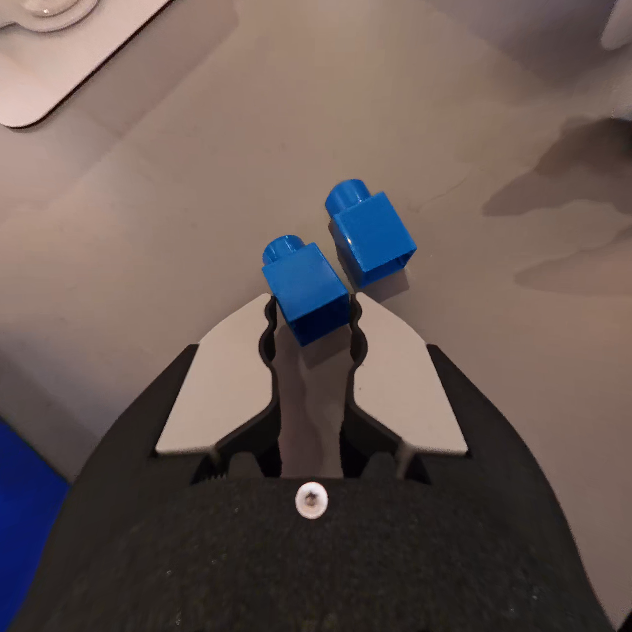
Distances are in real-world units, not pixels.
pixel (582, 82) ↔ pixel (148, 195) distance: 31.0 centimeters
range to pixel (35, 25): 21.9 centimeters
distance from camera to pixel (513, 126): 17.8 centimeters
